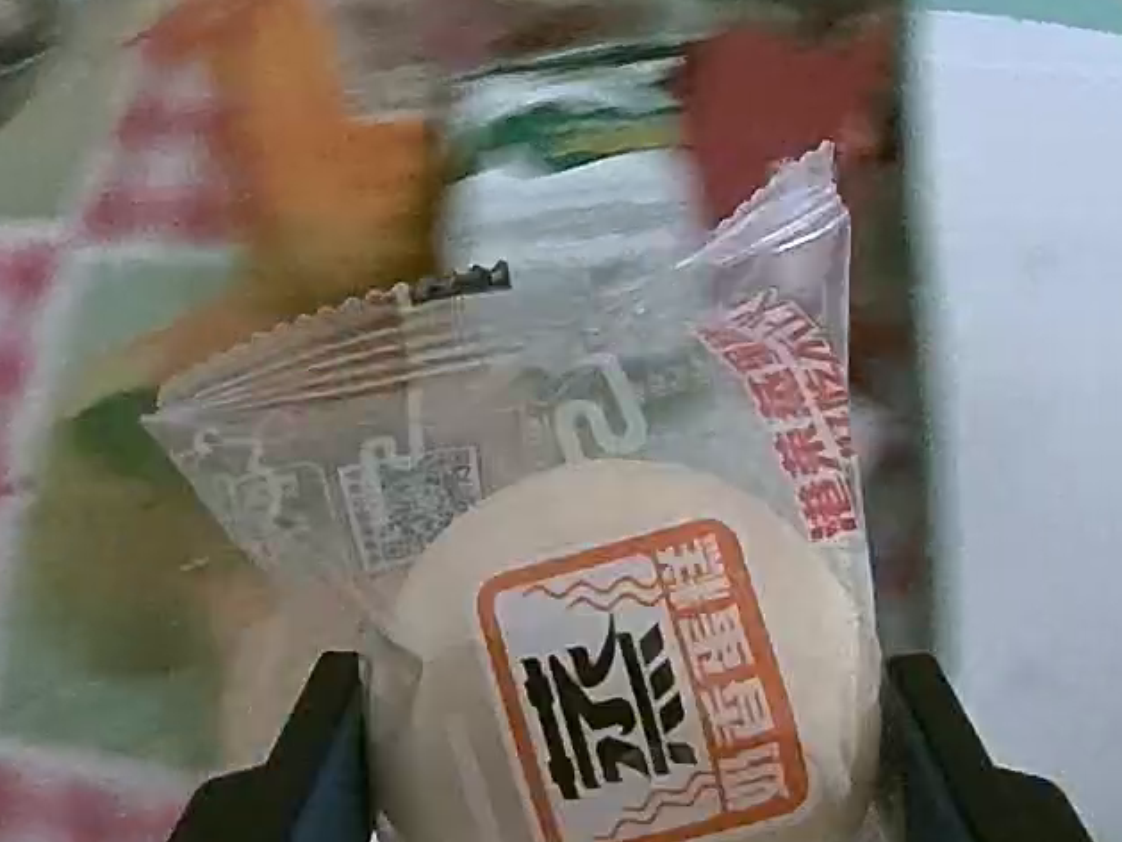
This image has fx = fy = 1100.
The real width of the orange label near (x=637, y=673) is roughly 1.0 inches.
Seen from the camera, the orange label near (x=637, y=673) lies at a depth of 3.7 inches.
